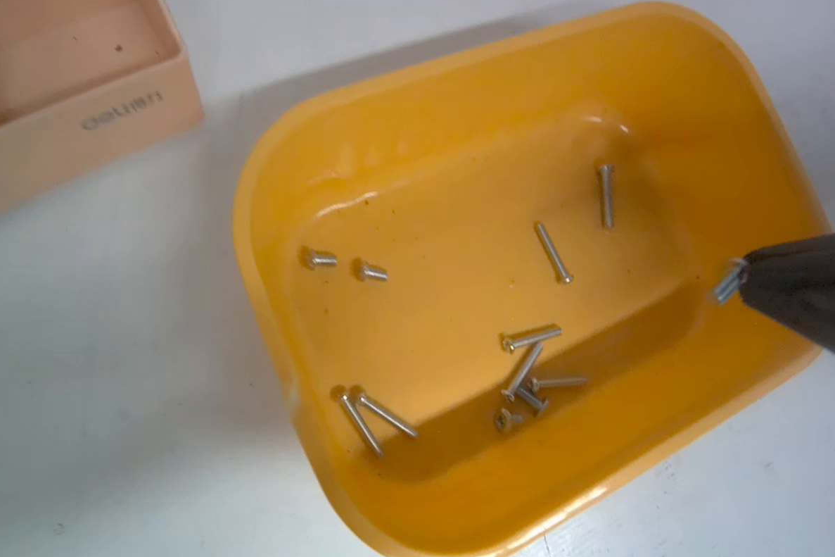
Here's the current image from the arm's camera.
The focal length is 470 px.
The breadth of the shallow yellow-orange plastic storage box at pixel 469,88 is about 16.5 cm.
